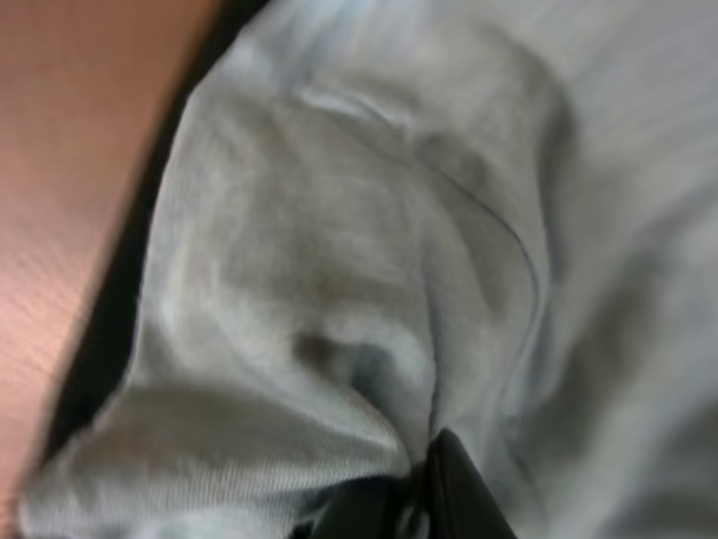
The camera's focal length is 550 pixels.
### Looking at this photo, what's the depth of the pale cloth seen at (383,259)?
13.2 centimeters

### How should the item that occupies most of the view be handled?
Pinch a fold firmly and lift slowly.

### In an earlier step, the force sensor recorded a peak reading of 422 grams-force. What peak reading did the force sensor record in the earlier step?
422 grams-force.

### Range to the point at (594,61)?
13.8 centimeters

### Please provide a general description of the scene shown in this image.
A pale greyish fabric, creased and folded, fills most of the view. A brownish surface appears at the left, separated from the fabric by a dark band, and dark tips are visible at the bottom edge. Parts of the image are blurred.

